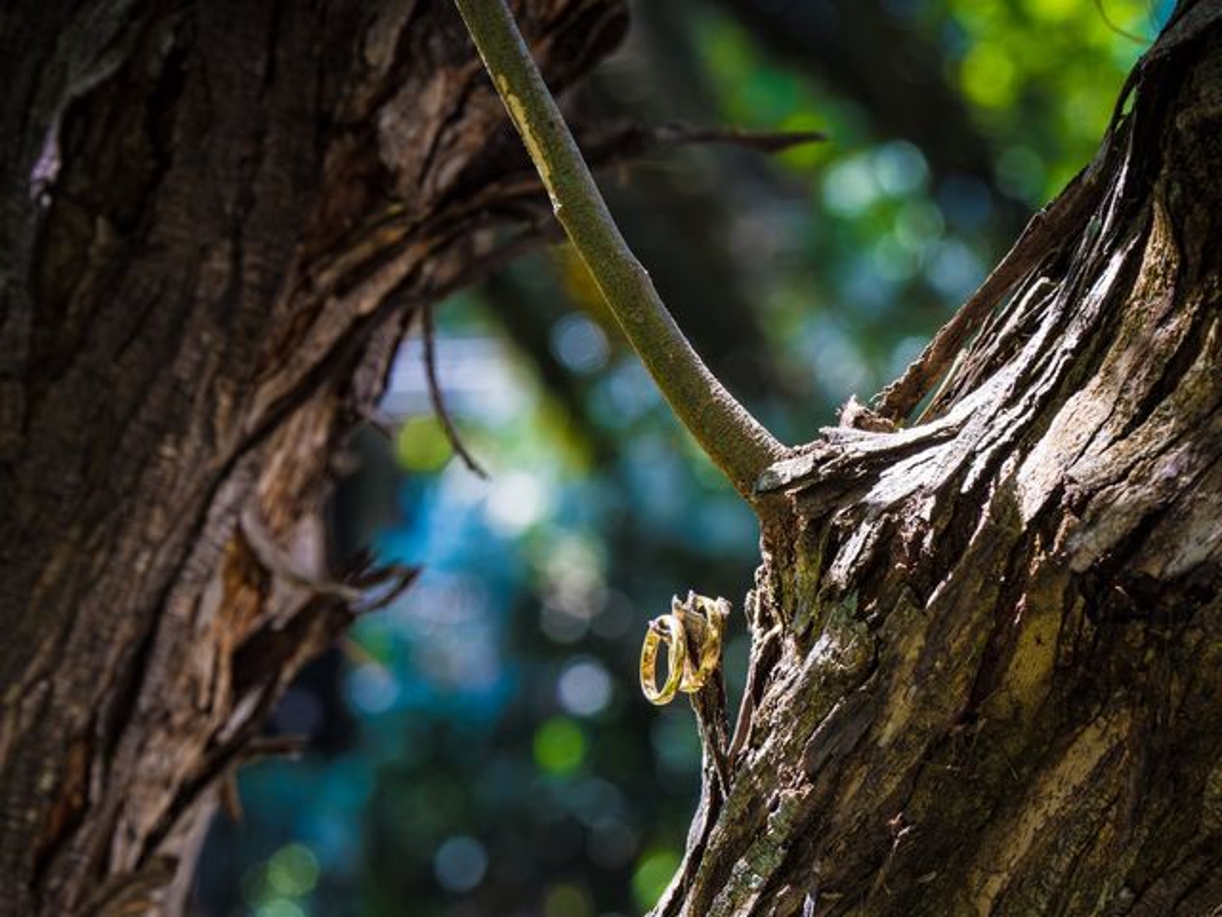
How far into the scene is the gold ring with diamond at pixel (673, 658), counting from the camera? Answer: That's 0.53m.
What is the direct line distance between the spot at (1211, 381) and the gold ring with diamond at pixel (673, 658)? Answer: My estimate is 0.13m.
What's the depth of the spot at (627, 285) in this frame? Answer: Depth: 0.53m.
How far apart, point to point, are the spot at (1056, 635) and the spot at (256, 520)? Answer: It comes to 0.37m.
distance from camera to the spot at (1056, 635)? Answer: The depth is 0.48m.
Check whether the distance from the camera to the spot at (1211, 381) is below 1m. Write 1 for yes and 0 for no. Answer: 1
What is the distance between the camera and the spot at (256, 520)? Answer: Estimated at 0.79m.
